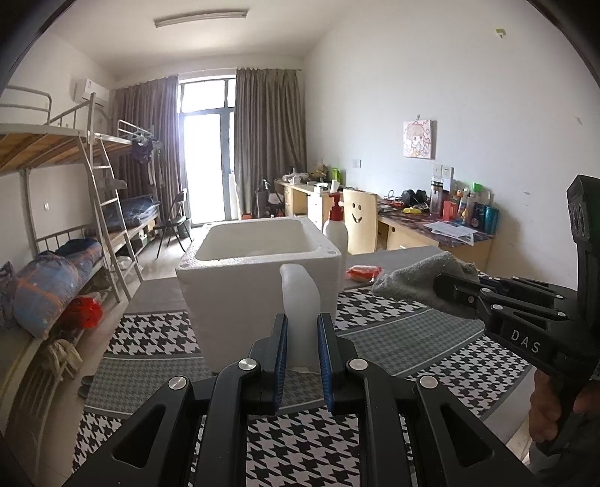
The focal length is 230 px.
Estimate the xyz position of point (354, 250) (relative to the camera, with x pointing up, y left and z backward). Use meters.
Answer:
(0.069, -0.340, -1.462)

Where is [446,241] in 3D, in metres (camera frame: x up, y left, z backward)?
(0.081, -0.582, -0.797)

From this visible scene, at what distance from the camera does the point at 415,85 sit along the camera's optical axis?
3.967 ft

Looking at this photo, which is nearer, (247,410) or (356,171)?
(247,410)

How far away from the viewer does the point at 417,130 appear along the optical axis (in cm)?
134.4

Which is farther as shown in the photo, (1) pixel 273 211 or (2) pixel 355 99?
(1) pixel 273 211

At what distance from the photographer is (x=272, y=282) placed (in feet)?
0.748

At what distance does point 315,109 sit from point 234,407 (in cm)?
370.4

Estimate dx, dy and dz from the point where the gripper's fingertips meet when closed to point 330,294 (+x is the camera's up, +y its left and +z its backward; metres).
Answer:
(-0.001, -0.032, -0.119)

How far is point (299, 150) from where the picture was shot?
357.6cm

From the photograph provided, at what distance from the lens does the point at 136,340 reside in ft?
1.011

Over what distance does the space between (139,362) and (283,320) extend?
312mm

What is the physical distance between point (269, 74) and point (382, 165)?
2806mm

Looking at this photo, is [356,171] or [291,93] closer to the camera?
[356,171]

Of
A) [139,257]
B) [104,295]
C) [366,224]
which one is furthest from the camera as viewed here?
[139,257]

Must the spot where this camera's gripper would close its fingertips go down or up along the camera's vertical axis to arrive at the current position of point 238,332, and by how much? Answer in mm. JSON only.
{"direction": "down", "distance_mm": 45}

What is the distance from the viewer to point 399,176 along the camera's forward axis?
1.691m

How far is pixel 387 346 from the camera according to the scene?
32.1 centimetres

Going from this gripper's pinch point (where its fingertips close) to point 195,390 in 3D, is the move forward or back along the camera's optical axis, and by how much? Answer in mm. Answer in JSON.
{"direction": "back", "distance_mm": 63}

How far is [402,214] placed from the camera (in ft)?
3.893

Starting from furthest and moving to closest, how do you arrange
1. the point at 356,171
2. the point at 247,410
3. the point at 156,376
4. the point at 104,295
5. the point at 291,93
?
1. the point at 291,93
2. the point at 356,171
3. the point at 104,295
4. the point at 156,376
5. the point at 247,410

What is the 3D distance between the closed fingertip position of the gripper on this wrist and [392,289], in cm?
8.4

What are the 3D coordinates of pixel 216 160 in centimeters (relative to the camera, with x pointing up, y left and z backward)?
(167.1, 141.2, -338.8)

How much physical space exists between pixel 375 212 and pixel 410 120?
38.41 inches

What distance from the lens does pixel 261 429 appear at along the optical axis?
7.95 inches

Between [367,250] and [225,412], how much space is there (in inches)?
52.10

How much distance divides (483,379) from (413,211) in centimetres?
116.0
